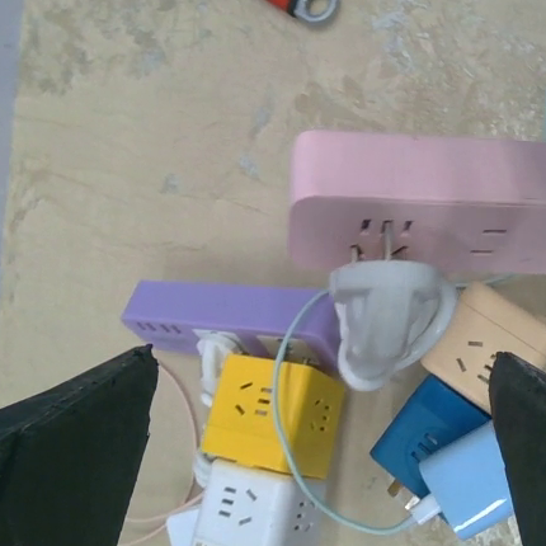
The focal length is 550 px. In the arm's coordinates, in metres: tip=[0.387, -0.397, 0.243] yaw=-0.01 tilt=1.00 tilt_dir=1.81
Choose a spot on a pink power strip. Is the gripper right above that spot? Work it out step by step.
Pink power strip: pixel (499, 206)
Going straight down, the gripper lands at: (356, 359)
Error right in the picture ≈ 0.045 m
Error up in the picture ≈ 0.045 m
Picture right, in the arm's axes = (cos(yaw), sin(yaw)) = (cos(-0.01), sin(-0.01)) = (1.000, -0.010)
Picture up, in the arm's axes = (-sin(yaw), cos(yaw)) = (0.010, 1.000)
Move = error right · picture right + error up · picture up = 0.045 · (1.000, -0.010) + 0.045 · (0.010, 1.000) = (0.045, 0.045) m
Target = tip + move = (0.387, -0.397) + (0.045, 0.045) = (0.432, -0.352) m
Length of the move = √(0.045² + 0.045²) = 0.064 m
Lined up (within 0.02 m)? 0.064 ≥ 0.02, so no
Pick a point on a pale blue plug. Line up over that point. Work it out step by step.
Pale blue plug: pixel (461, 471)
Going straight down, the gripper lands at: (356, 359)
Error right in the picture ≈ 0.014 m
Error up in the picture ≈ -0.058 m
Picture right, in the arm's axes = (cos(yaw), sin(yaw)) = (cos(-0.01), sin(-0.01)) = (1.000, -0.010)
Picture up, in the arm's axes = (-sin(yaw), cos(yaw)) = (0.010, 1.000)
Move = error right · picture right + error up · picture up = 0.014 · (1.000, -0.010) + (-0.058) · (0.010, 1.000) = (0.013, -0.058) m
Target = tip + move = (0.387, -0.397) + (0.013, -0.058) = (0.400, -0.455) m
Length of the move = √(0.013² + (-0.058)²) = 0.059 m
Lined up already (within 0.02 m)? 0.059 ≥ 0.02, so no
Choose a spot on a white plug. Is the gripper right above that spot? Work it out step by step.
White plug: pixel (255, 530)
Going straight down, the gripper lands at: (356, 359)
Error right in the picture ≈ -0.096 m
Error up in the picture ≈ -0.097 m
Picture right, in the arm's axes = (cos(yaw), sin(yaw)) = (cos(-0.01), sin(-0.01)) = (1.000, -0.010)
Picture up, in the arm's axes = (-sin(yaw), cos(yaw)) = (0.010, 1.000)
Move = error right · picture right + error up · picture up = -0.096 · (1.000, -0.010) + (-0.097) · (0.010, 1.000) = (-0.097, -0.096) m
Target = tip + move = (0.387, -0.397) + (-0.097, -0.096) = (0.290, -0.493) m
Length of the move = √((-0.097)² + (-0.096)²) = 0.136 m
Lined up (within 0.02 m)? 0.136 ≥ 0.02, so no
